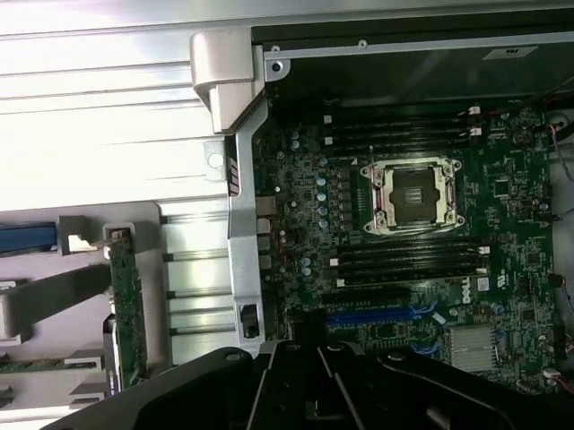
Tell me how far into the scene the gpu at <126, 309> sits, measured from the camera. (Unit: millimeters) approx. 306 mm
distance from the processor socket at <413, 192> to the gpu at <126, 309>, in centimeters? approx. 28.9 cm
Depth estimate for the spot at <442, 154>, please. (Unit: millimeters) approx. 350 mm
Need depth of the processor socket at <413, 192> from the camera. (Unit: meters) approx. 0.350 m
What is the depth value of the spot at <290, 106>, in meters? approx. 0.325 m
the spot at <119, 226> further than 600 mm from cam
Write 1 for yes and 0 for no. 0
